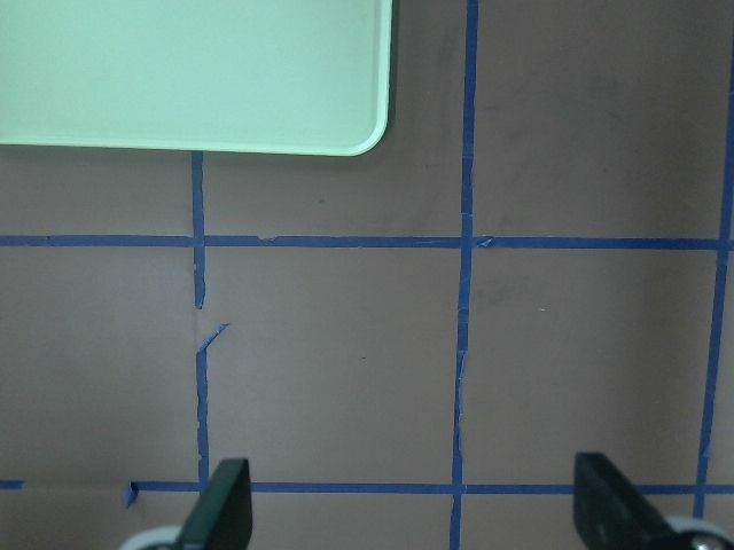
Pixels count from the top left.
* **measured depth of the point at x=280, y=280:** 0.491m
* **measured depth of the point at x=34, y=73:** 0.464m
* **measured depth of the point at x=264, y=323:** 0.497m
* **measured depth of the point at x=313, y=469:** 0.516m
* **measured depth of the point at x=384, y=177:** 0.480m
